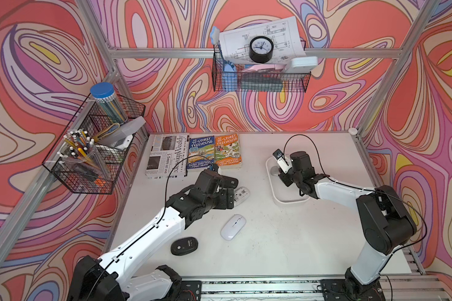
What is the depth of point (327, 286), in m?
0.756
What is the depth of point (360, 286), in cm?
63.5
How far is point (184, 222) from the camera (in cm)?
54.0
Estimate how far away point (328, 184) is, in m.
0.650
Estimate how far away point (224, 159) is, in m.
1.085
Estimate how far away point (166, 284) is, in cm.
61.4
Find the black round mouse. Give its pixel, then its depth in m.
(184, 246), 0.822 m
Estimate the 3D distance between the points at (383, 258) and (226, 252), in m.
0.516
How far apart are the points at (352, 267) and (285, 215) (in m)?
0.318
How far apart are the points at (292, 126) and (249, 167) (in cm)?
36.3
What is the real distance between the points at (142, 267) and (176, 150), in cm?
69.0
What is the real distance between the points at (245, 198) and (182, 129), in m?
0.553
